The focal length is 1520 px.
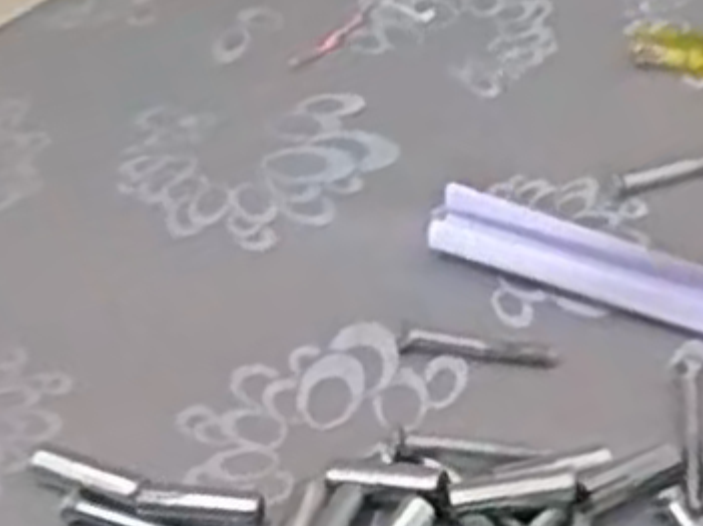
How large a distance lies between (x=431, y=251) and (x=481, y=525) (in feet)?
0.42

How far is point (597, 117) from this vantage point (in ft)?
1.96

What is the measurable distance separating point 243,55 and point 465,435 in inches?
8.76

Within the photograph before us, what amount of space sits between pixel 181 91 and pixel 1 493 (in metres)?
0.20

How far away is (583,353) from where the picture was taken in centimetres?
51.6

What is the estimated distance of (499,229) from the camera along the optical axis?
55.0 cm

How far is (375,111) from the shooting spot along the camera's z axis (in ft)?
2.01

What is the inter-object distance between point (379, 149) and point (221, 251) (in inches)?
3.03

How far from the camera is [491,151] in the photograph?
1.930 ft

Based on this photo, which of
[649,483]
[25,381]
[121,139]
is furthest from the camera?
[121,139]

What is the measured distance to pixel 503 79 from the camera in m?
0.62

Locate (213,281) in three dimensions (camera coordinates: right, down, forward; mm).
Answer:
(-50, 7, 555)

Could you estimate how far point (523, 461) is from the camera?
18.67 inches

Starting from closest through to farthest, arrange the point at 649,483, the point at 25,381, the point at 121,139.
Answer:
the point at 649,483, the point at 25,381, the point at 121,139

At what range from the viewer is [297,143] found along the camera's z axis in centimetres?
60.2

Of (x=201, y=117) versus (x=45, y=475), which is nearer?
(x=45, y=475)

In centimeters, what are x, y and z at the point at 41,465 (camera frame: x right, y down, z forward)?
(-9.9, 6.5, 49.2)

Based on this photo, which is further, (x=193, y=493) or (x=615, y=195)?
(x=615, y=195)

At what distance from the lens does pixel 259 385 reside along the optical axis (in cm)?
51.6

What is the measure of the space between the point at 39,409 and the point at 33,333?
0.04 meters

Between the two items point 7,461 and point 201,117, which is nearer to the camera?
point 7,461

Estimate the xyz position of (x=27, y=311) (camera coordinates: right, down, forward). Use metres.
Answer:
(-0.116, 0.017, 0.553)
